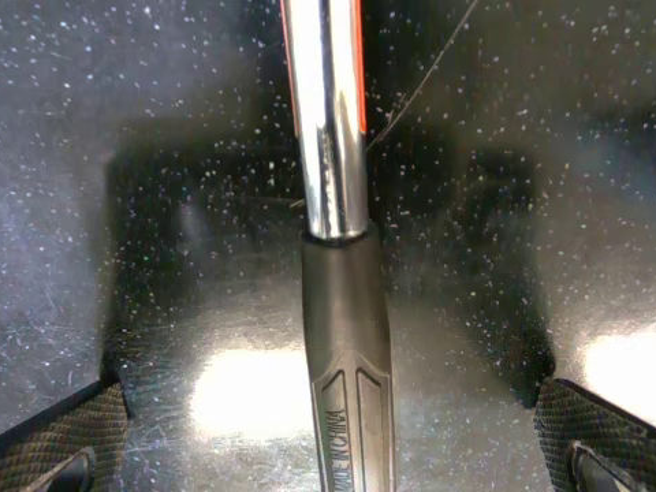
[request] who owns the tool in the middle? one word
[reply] Unknown
[request] Where along the depth axis is the moulded black handle at pixel (347, 357), counting from the camera? Roughly is fine.
[reply] ~3 inches
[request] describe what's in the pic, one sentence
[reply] A tool with a shiny metal shaft and a dark moulded handle lies on a dark, glossy speckled surface, with two textured gripper fingers at the bottom corners.
[request] Taking depth into account, what's the distance between the surface at (100, 357) and the polished chrome shaft at pixel (328, 125)? Roughly is fine.
[reply] ~3 inches
[request] Which one is more in the foreground, the polished chrome shaft at pixel (328, 125) or the surface at (194, 290)?
[reply] The polished chrome shaft at pixel (328, 125)
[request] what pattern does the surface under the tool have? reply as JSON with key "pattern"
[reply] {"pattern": "speckled"}
